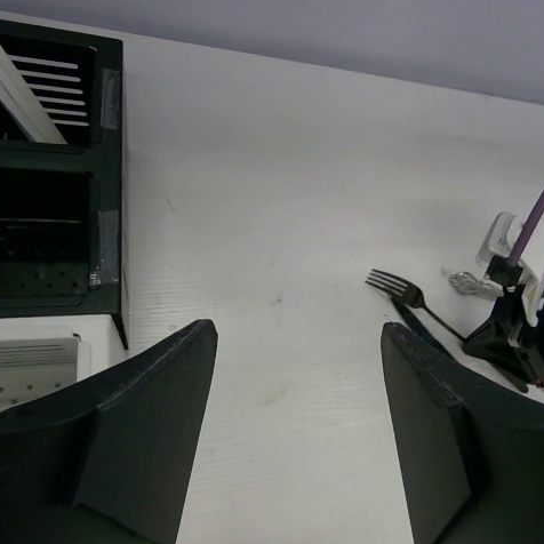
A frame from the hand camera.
How far am I from the black caddy at (34, 169), measured at the fingertips (meters)? A rough figure will do. Just the number.
0.20
